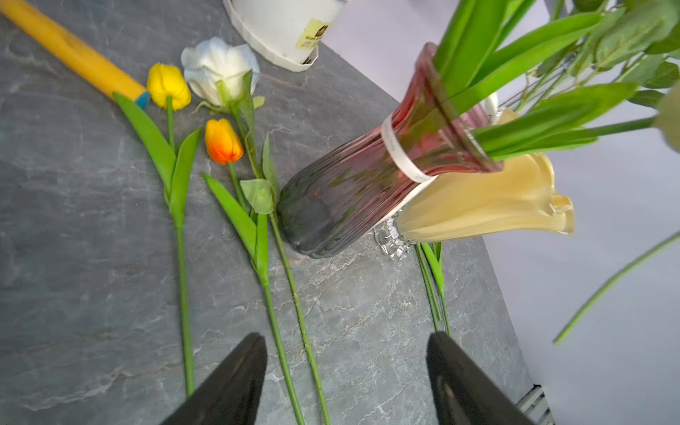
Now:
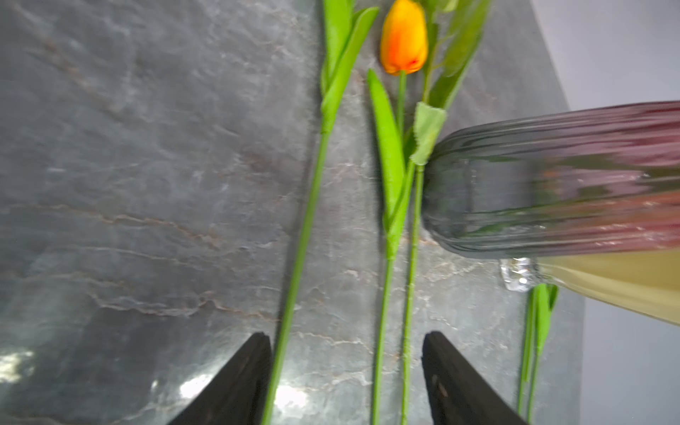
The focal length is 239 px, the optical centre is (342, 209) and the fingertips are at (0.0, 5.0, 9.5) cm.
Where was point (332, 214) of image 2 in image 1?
[207, 276]
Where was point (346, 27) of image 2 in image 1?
[172, 156]
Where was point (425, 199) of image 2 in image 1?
[286, 231]
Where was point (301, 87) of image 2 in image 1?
[152, 205]
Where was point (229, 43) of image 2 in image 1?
[84, 204]
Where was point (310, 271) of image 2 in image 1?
[201, 321]
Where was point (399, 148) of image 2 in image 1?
[244, 210]
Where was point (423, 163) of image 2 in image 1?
[271, 210]
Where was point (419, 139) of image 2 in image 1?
[250, 202]
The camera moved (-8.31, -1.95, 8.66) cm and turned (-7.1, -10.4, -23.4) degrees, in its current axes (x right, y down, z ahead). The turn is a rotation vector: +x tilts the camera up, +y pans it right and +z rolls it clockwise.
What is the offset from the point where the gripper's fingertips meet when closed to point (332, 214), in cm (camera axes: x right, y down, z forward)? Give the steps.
Match in image 1: (207, 276)
Lens distortion: small
With the camera's turn undone = (207, 276) rotated by (7.1, 10.4, 23.4) degrees = (252, 197)
Shift in x = 252 - 332 = -80 px
Pixels from centre = 252 - 342 = -90 px
Depth = (focal length · move right - pixels from centre · move ahead) / shift = (239 · (-8.31) - (-90) · 8.66) / (-80) = (-1986.09 - (-779.4)) / (-80) = -1206.69 / (-80) = 15.1 cm
Right of the camera = (x - centre x) · depth / focal length = (332 - 342) · 15.1 / 239 = -0.6 cm
Down from the camera = (y - centre y) · depth / focal length = (214 - 209) · 15.1 / 239 = 0.3 cm
Offset = (right, down, depth) - fingertips = (-0.6, 0.3, 15.1) - (0.0, 5.0, 9.5) = (-0.6, -4.7, 5.6) cm
Would the fingertips close on that exact spot? no
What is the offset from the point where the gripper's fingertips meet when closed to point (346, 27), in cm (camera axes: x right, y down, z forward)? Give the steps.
Match in image 1: (172, 156)
Lens distortion: small
With the camera's turn undone = (172, 156) rotated by (7.1, 10.4, 23.4) degrees = (261, 78)
Shift in x = 261 - 346 = -85 px
Pixels from centre = 261 - 342 = -81 px
Depth = (focal length · move right - pixels from centre · move ahead) / shift = (239 · (-8.31) - (-81) · 8.66) / (-85) = (-1986.09 - (-701.46)) / (-85) = -1284.63 / (-85) = 15.1 cm
Right of the camera ≈ 0.3 cm
Down from the camera ≈ -10.8 cm
Offset = (right, down, depth) - fingertips = (0.3, -10.8, 15.1) - (0.0, 5.0, 9.5) = (0.3, -15.8, 5.6) cm
Would the fingertips close on that exact spot? no
